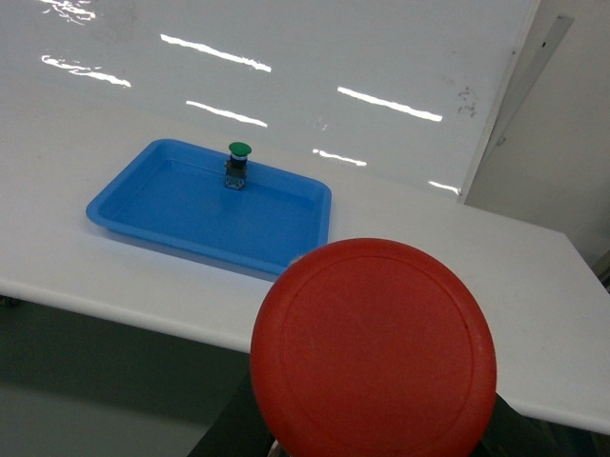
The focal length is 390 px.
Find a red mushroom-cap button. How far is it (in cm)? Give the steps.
Position in the image: (374, 350)
Opposite edges: (251, 347), (493, 347)
Size in pixels = 493 − 251 = 242 px
Physical size ≈ 4.0 cm
Distance = focal length × physical size / size in pixels = 390 × 4.0 / 242 = 6.4 cm
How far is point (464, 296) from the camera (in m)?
0.067
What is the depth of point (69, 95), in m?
0.766
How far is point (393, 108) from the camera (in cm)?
83.0
